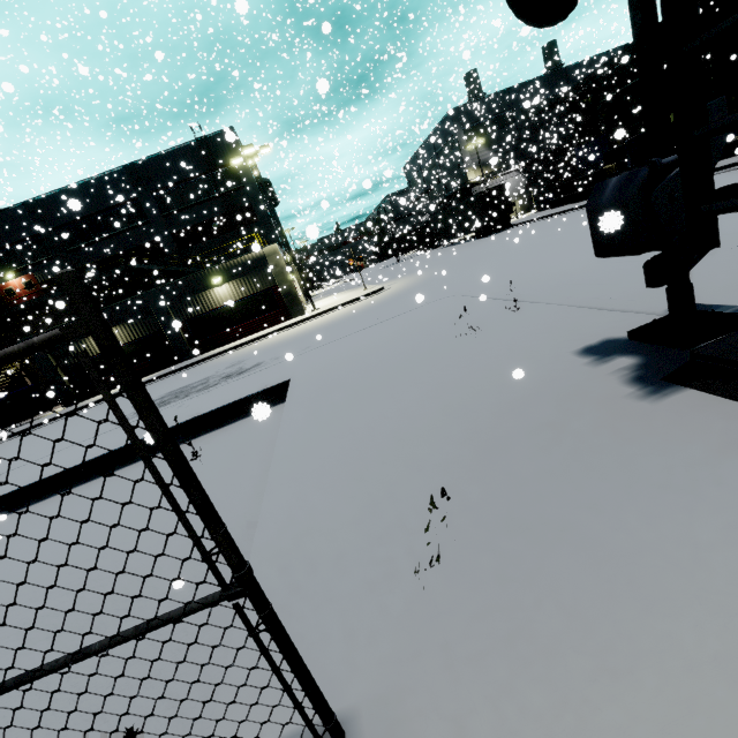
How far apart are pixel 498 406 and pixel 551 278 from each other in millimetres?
7190

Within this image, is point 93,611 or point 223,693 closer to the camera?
point 223,693

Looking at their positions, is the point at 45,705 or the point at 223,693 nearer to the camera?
the point at 223,693

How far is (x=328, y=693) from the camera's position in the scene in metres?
1.79

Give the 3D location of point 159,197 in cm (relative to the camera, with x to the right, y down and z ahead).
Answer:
(-1679, -1373, 2959)

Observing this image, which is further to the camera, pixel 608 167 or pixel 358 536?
pixel 608 167

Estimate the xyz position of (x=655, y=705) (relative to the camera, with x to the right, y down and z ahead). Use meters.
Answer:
(1.04, 1.22, 1.34)

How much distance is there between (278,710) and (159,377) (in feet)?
76.0

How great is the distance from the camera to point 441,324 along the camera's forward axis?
26.3ft

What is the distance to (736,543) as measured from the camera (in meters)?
1.75

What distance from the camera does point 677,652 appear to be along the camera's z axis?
1464mm

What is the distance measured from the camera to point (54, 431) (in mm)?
17172

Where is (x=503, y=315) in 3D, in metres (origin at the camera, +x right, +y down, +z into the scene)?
(2.53, -1.01, 6.94)

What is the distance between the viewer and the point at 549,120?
157 feet

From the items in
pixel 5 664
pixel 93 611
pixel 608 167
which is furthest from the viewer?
pixel 608 167

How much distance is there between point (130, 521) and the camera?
557 cm

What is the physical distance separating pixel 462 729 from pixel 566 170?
61764 mm

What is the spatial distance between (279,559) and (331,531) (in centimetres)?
44

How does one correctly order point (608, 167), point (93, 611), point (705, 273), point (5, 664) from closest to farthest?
point (5, 664)
point (93, 611)
point (705, 273)
point (608, 167)

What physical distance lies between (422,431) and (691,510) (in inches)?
87.4

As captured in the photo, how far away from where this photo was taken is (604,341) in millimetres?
4289

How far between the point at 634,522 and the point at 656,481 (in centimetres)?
38

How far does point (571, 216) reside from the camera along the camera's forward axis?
23.9m
